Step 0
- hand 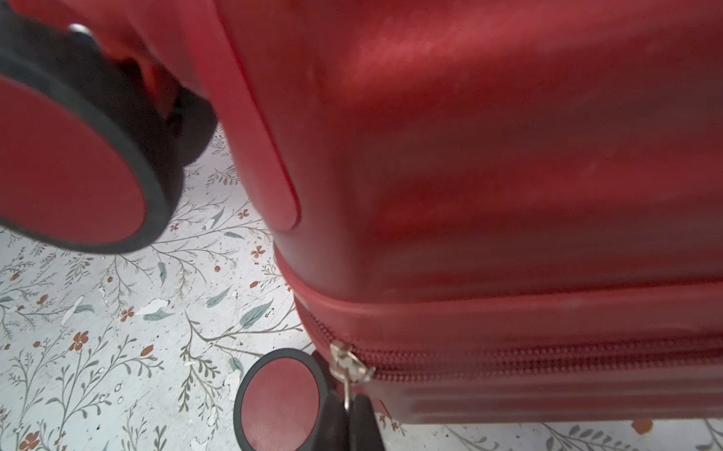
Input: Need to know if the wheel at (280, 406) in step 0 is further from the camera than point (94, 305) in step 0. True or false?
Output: False
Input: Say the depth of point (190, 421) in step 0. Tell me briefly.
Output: Around 21.8 cm.
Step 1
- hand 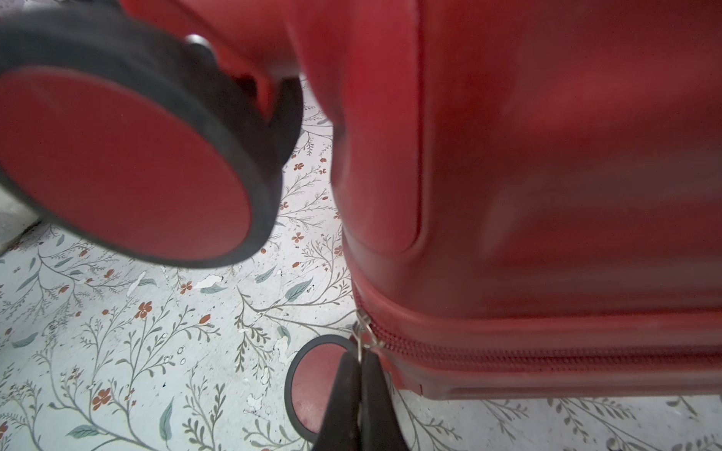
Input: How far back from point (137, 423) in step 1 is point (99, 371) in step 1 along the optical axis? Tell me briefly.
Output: About 3.4 cm further away.
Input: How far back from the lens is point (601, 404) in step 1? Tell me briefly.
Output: Maybe 16.7 cm.
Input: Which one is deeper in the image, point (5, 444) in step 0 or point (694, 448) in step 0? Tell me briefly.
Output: Point (5, 444) in step 0 is the farther one.
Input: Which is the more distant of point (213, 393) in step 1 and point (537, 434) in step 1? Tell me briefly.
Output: Point (213, 393) in step 1 is the more distant one.
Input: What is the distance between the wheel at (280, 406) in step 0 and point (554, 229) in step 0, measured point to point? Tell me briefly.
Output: That's roughly 19.4 cm.
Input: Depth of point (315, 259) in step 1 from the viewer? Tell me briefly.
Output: Maybe 27.9 cm.
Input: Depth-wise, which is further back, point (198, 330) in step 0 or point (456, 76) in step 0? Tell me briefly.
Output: Point (198, 330) in step 0 is farther.
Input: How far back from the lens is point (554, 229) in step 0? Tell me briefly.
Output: Its depth is about 6.5 cm.
